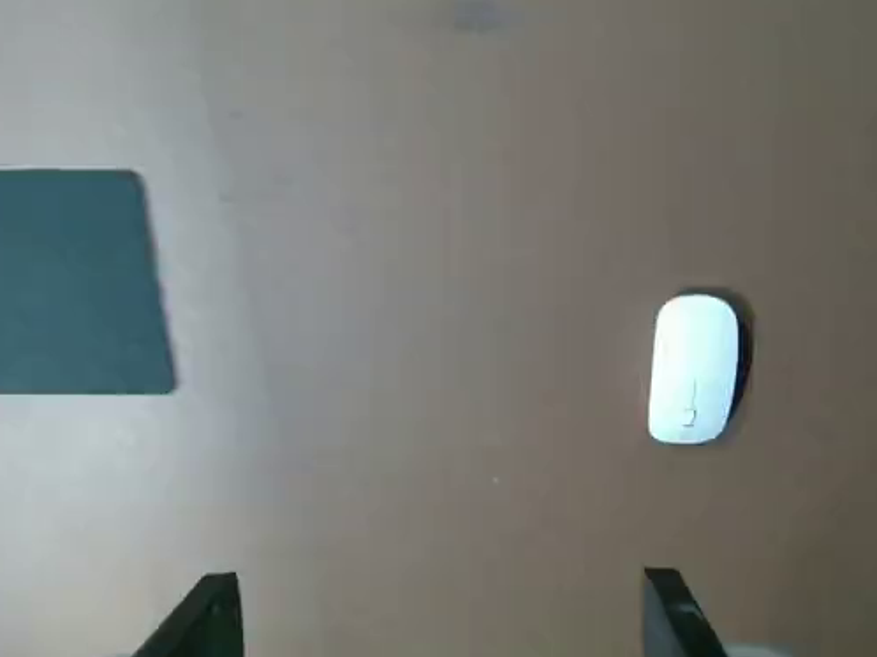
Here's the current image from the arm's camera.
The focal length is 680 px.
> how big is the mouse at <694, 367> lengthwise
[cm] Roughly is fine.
11 cm.
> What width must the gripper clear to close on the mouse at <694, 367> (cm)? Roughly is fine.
6 cm.
